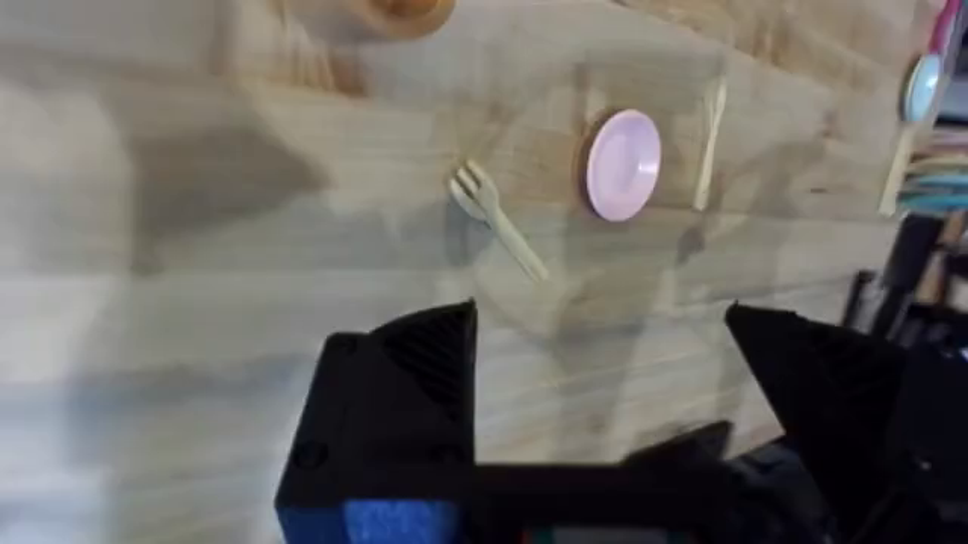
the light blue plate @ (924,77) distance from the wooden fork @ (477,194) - 72.4 cm
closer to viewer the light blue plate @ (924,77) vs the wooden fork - the wooden fork
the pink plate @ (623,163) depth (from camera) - 40.6 cm
